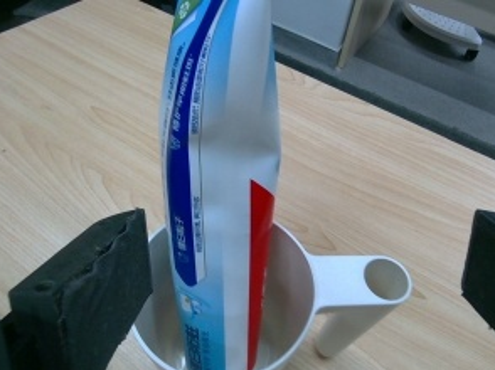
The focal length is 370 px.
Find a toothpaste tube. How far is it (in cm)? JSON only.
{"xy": [219, 100], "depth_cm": 12.1}
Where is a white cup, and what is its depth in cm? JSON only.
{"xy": [354, 288], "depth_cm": 15.0}
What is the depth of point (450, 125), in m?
1.419
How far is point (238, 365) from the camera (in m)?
0.165
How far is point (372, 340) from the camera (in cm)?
23.8
